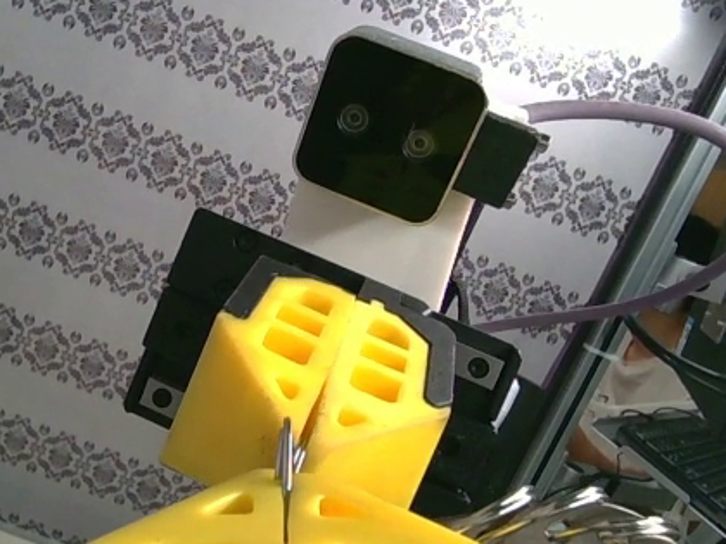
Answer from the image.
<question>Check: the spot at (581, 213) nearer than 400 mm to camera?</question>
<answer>no</answer>
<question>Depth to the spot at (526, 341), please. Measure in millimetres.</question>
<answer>851</answer>
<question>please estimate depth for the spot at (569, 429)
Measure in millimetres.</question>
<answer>848</answer>
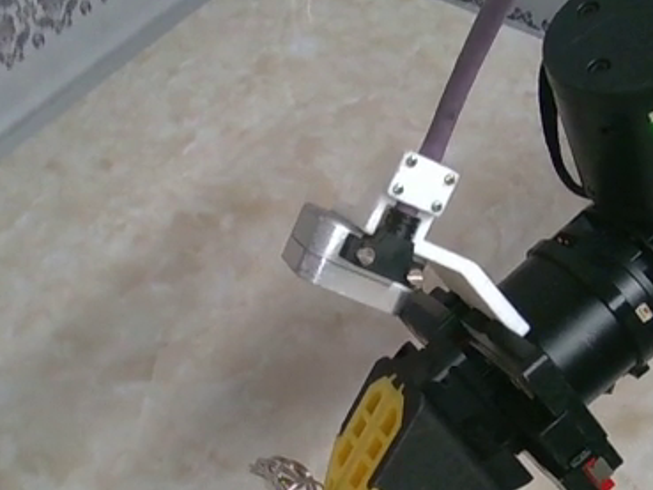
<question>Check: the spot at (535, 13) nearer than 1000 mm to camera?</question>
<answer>yes</answer>
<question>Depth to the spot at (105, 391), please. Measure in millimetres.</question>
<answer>481</answer>
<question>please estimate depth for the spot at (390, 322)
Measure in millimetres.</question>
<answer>510</answer>
